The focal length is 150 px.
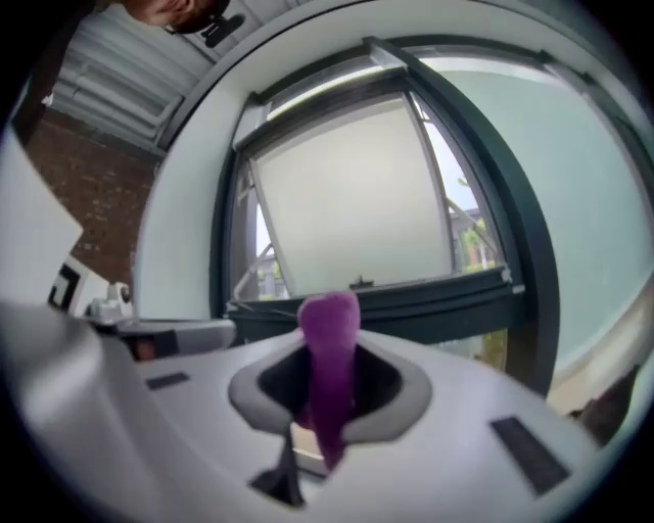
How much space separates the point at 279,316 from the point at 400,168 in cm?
63.3

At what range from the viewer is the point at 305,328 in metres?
0.08

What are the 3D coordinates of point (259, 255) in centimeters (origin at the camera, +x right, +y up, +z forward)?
(-33.6, 1.2, 68.0)

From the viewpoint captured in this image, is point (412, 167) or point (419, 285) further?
point (412, 167)

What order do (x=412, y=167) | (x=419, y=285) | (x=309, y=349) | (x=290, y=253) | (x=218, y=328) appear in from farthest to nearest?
(x=290, y=253), (x=412, y=167), (x=419, y=285), (x=218, y=328), (x=309, y=349)

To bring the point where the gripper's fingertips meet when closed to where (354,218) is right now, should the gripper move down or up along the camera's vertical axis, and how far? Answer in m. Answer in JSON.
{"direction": "up", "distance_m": 0.216}

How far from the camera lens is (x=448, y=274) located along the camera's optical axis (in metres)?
0.51

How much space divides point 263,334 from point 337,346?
419mm

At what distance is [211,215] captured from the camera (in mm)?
523

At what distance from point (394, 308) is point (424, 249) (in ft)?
1.25

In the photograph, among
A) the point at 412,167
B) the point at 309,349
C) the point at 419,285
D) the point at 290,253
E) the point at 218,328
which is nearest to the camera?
the point at 309,349

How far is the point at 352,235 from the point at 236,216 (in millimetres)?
486

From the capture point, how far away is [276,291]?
765 mm

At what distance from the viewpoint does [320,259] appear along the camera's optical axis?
701mm

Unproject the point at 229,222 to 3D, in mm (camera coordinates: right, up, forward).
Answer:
(-397, 143, 531)

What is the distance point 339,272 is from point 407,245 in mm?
304

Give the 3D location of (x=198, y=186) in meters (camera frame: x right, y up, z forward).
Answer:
(-0.525, 0.287, 0.467)

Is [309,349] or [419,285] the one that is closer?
[309,349]

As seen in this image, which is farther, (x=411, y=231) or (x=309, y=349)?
(x=411, y=231)

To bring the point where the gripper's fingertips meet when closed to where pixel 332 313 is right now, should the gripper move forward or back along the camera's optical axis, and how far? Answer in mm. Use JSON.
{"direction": "back", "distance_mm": 24}

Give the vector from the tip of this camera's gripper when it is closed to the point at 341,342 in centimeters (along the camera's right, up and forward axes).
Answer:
(1.3, 0.7, -2.9)

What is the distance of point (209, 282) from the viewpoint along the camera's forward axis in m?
0.48

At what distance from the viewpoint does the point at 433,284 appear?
0.25 metres

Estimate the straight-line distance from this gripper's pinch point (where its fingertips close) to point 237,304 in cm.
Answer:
45.0

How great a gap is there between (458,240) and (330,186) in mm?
540

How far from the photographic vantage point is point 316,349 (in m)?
0.08

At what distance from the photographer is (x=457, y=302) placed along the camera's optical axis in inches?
8.81
